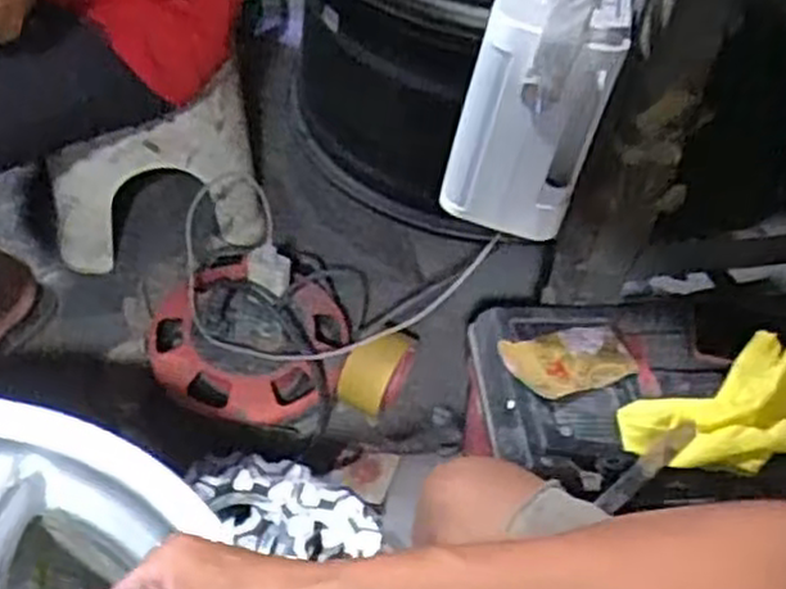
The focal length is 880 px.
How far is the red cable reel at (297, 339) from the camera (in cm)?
93.2
